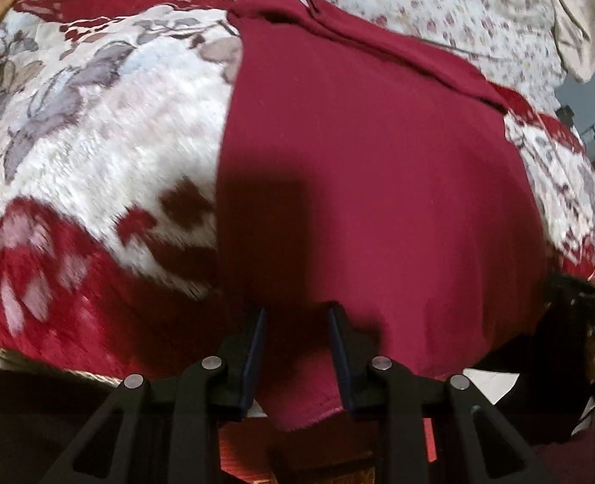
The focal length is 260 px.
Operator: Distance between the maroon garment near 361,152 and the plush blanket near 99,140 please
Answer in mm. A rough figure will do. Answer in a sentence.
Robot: I get 161mm.
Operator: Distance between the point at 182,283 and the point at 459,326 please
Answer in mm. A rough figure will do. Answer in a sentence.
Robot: I get 171mm.
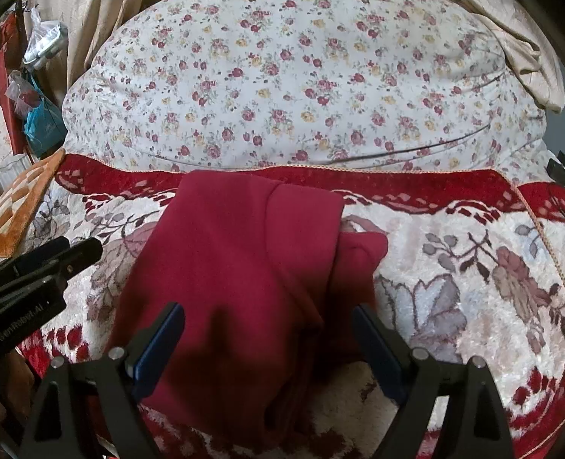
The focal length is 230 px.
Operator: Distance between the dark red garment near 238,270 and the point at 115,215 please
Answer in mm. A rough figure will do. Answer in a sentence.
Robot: I get 331mm.
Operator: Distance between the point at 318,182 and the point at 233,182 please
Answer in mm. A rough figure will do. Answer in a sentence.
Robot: I get 214mm.
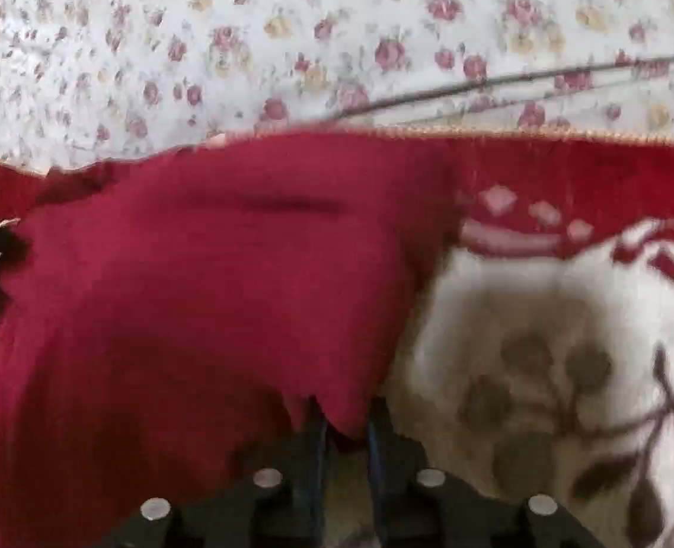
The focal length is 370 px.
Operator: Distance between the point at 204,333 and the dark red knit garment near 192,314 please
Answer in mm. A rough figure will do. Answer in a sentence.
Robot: I get 12mm.
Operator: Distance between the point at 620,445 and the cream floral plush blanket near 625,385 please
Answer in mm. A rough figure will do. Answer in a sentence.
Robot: I get 27mm.
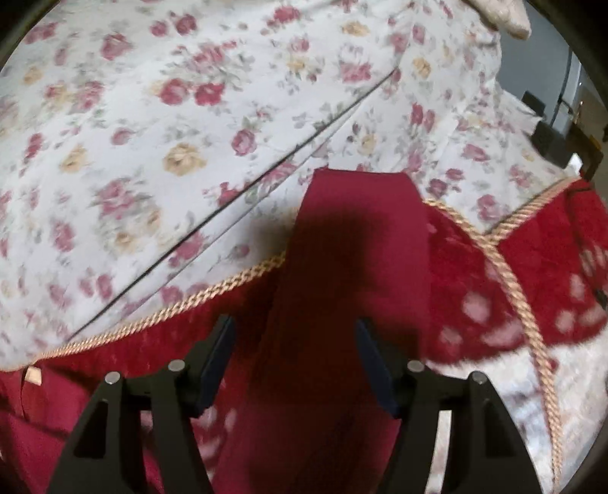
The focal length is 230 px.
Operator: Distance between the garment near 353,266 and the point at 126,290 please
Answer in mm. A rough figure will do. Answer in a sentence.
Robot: I get 174mm.
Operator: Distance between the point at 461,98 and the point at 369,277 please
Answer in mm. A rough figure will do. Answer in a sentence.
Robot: I get 247mm.
